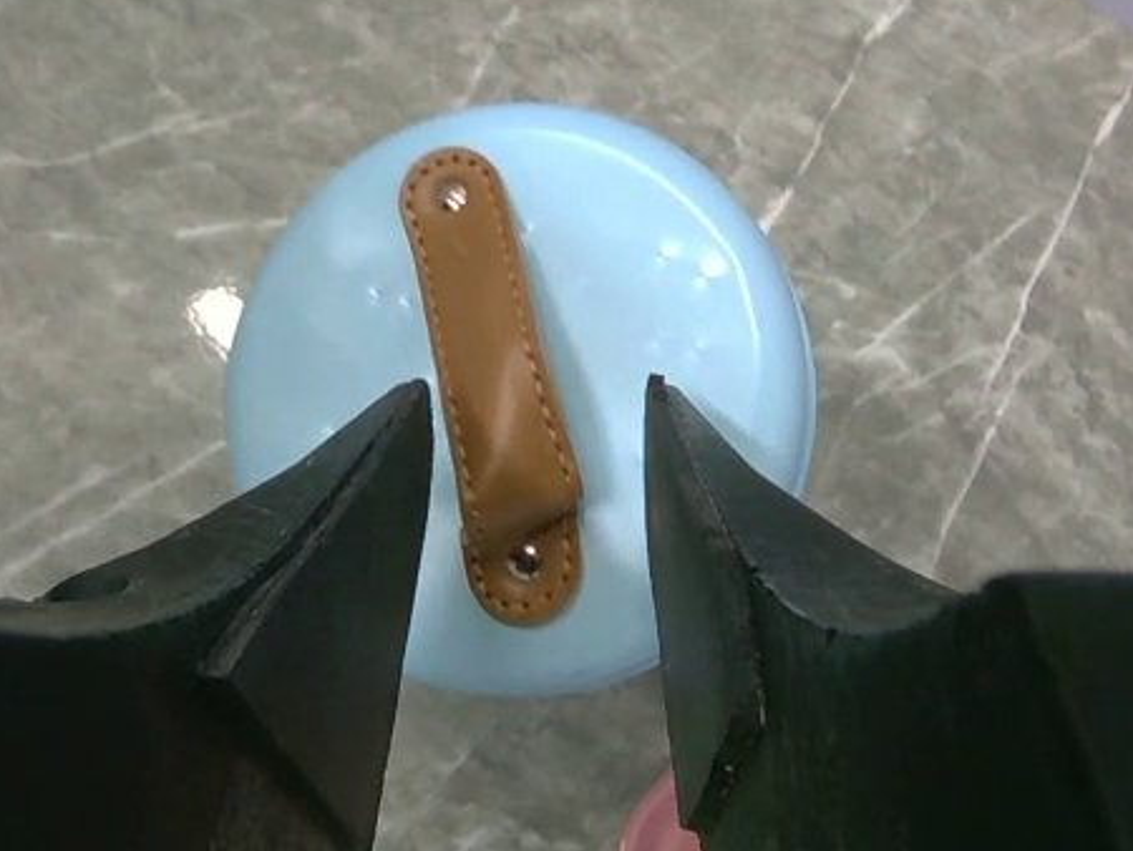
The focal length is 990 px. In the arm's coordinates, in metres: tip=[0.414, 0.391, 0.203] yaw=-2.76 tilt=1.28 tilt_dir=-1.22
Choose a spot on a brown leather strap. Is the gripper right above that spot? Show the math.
Brown leather strap: pixel (517, 474)
Spot straight below the gripper: (531, 411)
Offset right in the picture ~ -0.002 m
Offset up in the picture ~ -0.010 m
Picture right, in the arm's axes = (cos(yaw), sin(yaw)) = (cos(-2.76), sin(-2.76)) = (-0.928, -0.372)
Picture up, in the arm's axes = (-sin(yaw), cos(yaw)) = (0.372, -0.928)
Move = offset right * picture right + offset up * picture up = -0.002 * (-0.928, -0.372) + (-0.010) * (0.372, -0.928) = (-0.002, 0.010) m
Goal = tip + move = (0.414, 0.391) + (-0.002, 0.010) = (0.412, 0.401) m
Distance to move = sqrt((-0.002)**2 + 0.010**2) = 0.010 m
Lined up (within 0.02 m)? 0.010 < 0.02, so yes
